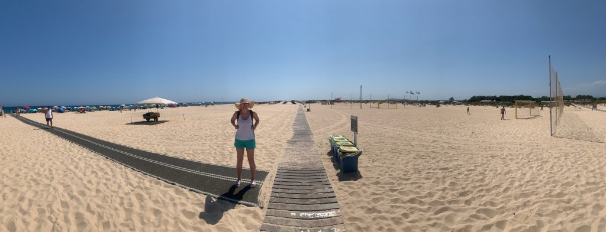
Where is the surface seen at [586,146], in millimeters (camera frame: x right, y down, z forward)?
(9839, 1067, 7797)

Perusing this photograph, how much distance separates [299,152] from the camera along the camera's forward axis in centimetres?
766

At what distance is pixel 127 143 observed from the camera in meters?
9.31

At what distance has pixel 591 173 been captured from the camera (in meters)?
5.05

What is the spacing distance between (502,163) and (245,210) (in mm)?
6831

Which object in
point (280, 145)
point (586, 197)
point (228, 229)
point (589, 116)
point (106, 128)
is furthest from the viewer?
point (589, 116)

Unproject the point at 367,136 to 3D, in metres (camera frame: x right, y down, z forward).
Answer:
(3.21, 1.01, 11.26)

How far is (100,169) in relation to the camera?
5.76m

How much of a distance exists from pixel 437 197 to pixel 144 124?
1966 centimetres

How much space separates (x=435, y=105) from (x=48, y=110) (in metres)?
65.1

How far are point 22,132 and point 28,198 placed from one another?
14.4m

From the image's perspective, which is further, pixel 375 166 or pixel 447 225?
pixel 375 166

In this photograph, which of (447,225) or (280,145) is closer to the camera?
(447,225)

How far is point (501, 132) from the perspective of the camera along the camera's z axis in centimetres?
1209

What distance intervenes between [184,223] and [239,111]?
2133 mm

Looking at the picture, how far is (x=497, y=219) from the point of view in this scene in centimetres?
340

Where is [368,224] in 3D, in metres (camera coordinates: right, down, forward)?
(1.00, 1.65, 3.43)

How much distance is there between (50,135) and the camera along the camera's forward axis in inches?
459

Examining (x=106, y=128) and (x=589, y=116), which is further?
(x=589, y=116)

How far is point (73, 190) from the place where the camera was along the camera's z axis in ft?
14.6

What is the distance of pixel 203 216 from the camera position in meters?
3.60

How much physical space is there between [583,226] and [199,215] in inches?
221

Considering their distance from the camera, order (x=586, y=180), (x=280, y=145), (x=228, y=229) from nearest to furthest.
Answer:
(x=228, y=229)
(x=586, y=180)
(x=280, y=145)
